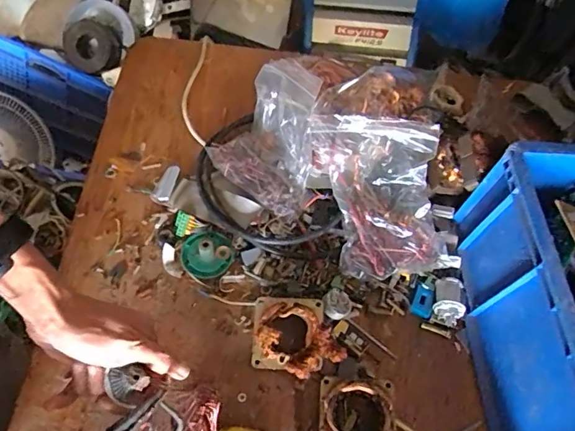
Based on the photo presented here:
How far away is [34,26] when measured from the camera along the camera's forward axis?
46.19 inches

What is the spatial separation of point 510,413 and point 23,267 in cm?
52.9

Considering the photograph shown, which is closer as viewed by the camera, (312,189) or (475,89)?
(312,189)

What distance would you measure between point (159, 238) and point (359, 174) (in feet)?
0.940

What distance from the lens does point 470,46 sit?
1048 mm

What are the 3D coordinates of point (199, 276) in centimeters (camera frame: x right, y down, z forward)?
(-11.5, 8.0, 60.8)

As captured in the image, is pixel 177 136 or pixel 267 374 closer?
pixel 267 374

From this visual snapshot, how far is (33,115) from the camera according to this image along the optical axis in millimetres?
1316

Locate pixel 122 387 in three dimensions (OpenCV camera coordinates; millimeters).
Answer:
(-140, 145, 391)

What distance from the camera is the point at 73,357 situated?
0.371 meters

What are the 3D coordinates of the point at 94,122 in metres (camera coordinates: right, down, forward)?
(-0.546, -0.264, 1.312)

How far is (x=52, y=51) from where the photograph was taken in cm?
119.0

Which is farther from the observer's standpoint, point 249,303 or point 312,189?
point 312,189

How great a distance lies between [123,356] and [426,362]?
0.380 m

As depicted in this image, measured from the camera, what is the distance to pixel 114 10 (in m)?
1.198

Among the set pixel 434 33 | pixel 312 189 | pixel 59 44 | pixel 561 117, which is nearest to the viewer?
pixel 312 189

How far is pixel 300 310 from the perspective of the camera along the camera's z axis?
1.794 feet

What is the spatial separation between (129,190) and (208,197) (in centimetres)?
12.4

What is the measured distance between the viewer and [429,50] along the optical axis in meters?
1.123

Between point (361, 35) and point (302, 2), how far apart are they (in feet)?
0.528

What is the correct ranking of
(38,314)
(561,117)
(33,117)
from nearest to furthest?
(38,314) → (561,117) → (33,117)

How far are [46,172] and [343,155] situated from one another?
743 millimetres

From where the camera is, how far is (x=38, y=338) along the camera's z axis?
38.5 centimetres
